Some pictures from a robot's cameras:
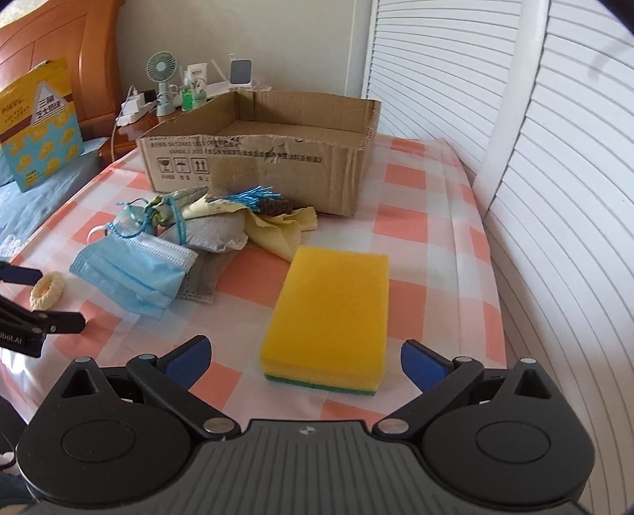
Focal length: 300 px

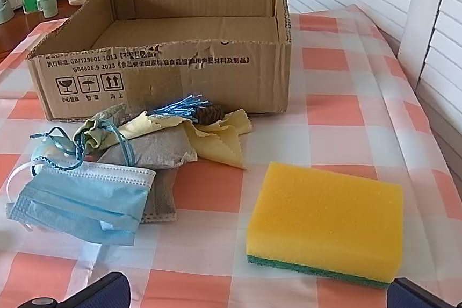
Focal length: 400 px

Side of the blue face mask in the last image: left.
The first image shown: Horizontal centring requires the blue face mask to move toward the right.
